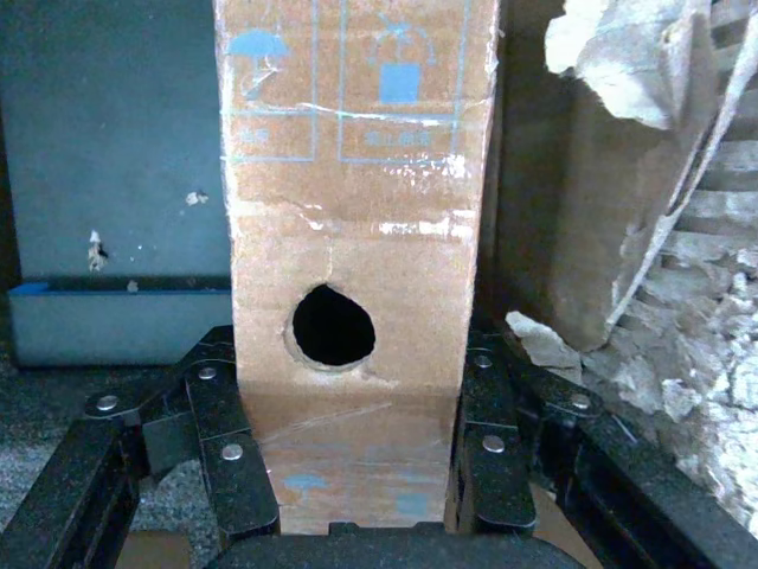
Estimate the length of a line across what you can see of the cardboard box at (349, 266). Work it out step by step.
True span ≈ 4.9 cm
Edges: (231, 266), (475, 266)
Apparent span = 475 - 231 = 244 px
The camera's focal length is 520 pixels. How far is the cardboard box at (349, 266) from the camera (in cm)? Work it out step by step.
Distance = focal length * true span / apparent span = 520 * 4.9 / 244 = 10.4 cm
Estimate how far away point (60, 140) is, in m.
0.299
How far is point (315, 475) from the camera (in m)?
0.120
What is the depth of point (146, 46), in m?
0.287
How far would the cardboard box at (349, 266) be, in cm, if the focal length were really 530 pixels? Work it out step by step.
Distance = focal length * true span / apparent span = 530 * 4.9 / 244 = 10.6 cm
